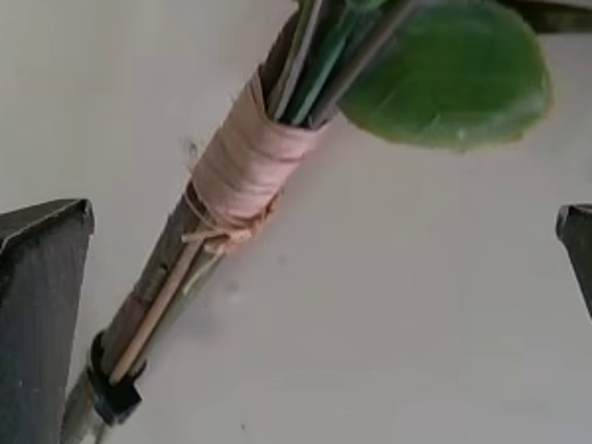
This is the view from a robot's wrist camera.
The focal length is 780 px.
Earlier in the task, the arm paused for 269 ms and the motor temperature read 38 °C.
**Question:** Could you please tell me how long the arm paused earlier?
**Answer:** 269 ms

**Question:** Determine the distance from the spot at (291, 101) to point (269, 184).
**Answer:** About 0.018 m.

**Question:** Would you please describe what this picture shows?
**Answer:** A bundle of stems wrapped in pinkish tape, with a black clip lower down and a green leaf at the top, lies on a pale surface between two dark gripper fingers.

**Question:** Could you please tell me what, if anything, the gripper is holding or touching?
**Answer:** Nothing

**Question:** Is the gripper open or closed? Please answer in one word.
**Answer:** Open

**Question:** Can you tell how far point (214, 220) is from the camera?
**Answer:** Close to 0.118 m.

